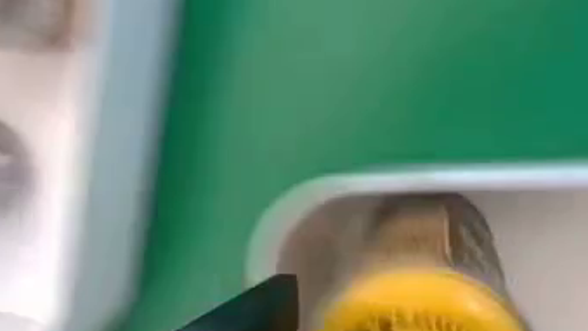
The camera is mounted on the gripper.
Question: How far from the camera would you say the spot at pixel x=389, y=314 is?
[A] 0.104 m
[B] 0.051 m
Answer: [A] 0.104 m

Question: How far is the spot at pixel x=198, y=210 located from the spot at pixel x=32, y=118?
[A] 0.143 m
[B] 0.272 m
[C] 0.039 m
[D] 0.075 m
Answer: [D] 0.075 m

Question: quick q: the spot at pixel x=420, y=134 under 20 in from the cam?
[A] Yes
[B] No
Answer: [A] Yes

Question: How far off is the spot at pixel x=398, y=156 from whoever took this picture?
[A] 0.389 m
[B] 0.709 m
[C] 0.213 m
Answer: [C] 0.213 m

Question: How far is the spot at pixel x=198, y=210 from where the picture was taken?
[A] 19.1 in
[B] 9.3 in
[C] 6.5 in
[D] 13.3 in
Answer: [B] 9.3 in

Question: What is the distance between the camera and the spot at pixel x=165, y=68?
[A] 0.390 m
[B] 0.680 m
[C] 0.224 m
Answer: [C] 0.224 m

